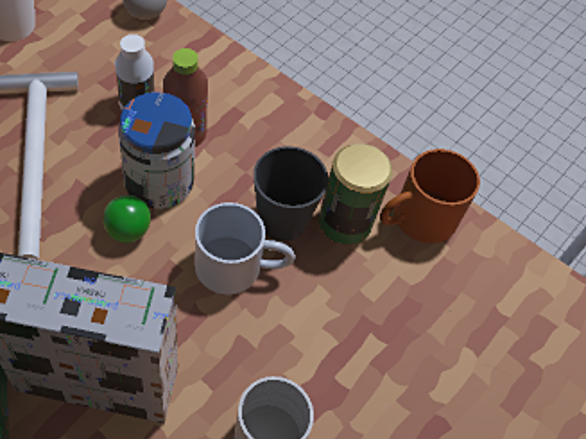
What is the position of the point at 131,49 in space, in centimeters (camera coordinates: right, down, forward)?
(-19.8, -21.0, 92.7)

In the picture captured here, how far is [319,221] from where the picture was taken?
37.38 inches

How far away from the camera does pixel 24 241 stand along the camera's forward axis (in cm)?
87.1

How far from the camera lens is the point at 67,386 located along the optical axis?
2.491ft

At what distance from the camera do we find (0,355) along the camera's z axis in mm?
717

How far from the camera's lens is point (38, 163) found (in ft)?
3.06

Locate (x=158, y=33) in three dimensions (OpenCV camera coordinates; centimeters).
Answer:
(-19.6, -27.3, 110.3)

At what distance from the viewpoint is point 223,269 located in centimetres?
84.4

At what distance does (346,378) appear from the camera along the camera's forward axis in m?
0.86

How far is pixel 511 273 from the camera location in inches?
37.60

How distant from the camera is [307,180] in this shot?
926 millimetres
